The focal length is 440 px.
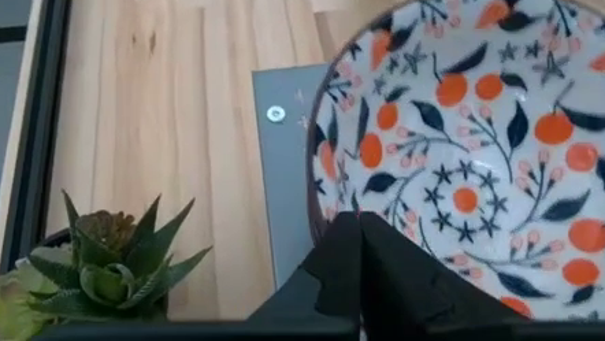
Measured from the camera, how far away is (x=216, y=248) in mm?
350

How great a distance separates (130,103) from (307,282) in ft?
1.26

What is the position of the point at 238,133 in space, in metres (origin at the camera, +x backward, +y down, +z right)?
(-0.396, -0.033, -0.056)

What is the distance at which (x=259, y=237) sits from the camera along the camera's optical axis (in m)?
0.35

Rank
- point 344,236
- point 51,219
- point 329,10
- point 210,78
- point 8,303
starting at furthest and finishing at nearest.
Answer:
1. point 329,10
2. point 210,78
3. point 51,219
4. point 8,303
5. point 344,236

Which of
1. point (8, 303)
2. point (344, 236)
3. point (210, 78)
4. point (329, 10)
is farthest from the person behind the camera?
point (329, 10)

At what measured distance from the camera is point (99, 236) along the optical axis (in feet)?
0.82

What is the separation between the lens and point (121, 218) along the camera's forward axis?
269 mm

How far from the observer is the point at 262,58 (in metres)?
0.43

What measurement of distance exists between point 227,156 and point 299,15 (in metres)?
0.18

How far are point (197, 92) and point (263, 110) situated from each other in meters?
0.21

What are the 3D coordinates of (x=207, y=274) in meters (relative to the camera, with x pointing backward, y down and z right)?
(-0.341, 0.079, -0.072)

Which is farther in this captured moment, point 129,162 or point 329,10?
point 329,10

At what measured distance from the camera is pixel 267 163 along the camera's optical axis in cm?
21.1

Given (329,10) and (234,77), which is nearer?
(234,77)

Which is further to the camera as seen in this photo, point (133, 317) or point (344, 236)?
point (133, 317)

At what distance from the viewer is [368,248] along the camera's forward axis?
0.09m

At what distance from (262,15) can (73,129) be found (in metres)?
0.21

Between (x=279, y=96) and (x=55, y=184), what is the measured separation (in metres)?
0.25

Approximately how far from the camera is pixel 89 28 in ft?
1.48

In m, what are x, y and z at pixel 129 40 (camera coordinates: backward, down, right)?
(-0.443, -0.130, -0.172)

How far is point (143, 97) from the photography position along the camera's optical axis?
1.352ft

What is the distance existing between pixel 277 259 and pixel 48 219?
0.25m
